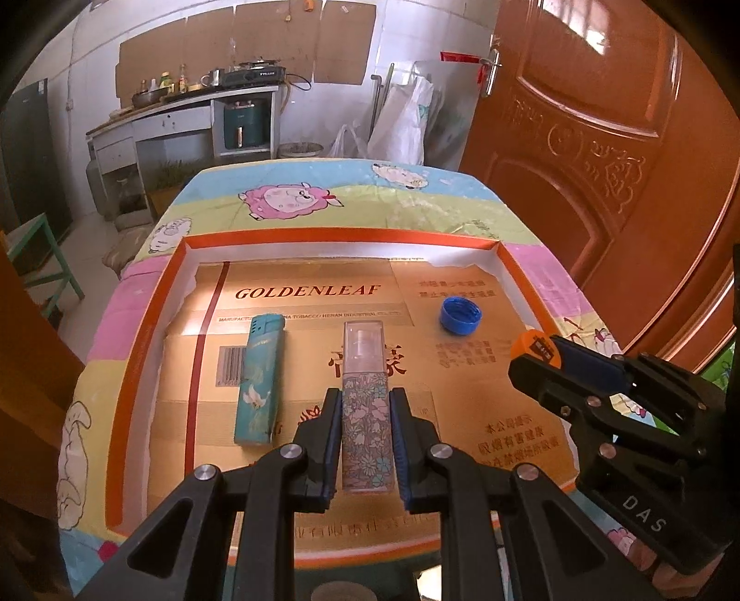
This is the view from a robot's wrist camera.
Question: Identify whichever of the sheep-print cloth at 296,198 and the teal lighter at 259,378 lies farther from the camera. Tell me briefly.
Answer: Probably the sheep-print cloth.

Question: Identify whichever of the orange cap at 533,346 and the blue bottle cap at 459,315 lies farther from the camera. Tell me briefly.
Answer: Probably the blue bottle cap.

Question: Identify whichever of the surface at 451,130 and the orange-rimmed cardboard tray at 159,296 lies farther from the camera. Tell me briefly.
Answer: Probably the surface at 451,130.

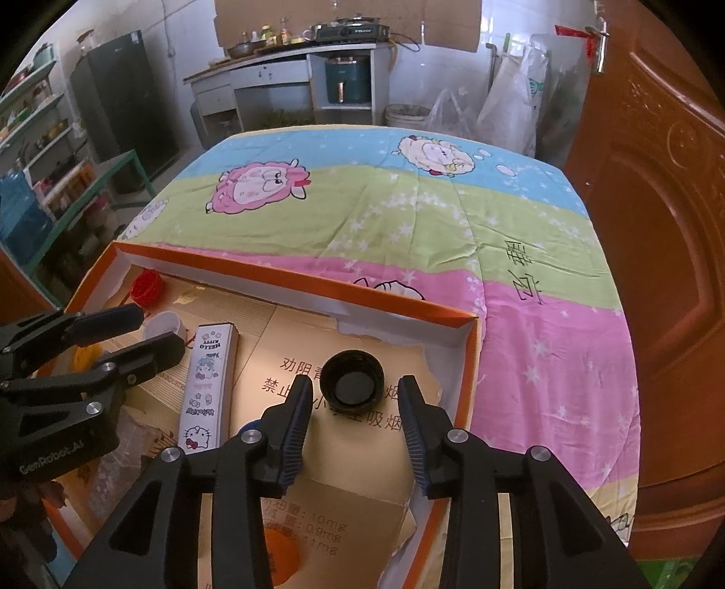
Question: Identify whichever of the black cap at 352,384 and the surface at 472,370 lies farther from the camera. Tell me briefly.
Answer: Probably the black cap at 352,384.

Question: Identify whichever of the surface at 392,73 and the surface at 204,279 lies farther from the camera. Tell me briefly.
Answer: Probably the surface at 392,73.

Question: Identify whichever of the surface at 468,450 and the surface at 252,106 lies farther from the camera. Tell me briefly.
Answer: Probably the surface at 252,106.

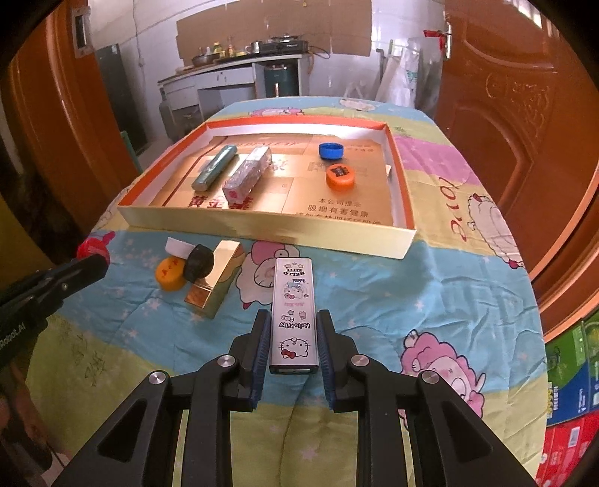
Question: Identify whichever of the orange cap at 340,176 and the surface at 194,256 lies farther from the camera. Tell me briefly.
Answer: Probably the orange cap at 340,176.

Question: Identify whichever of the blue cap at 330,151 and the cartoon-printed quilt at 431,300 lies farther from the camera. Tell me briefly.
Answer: Probably the blue cap.

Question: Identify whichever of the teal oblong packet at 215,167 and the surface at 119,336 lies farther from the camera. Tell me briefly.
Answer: Probably the teal oblong packet at 215,167.

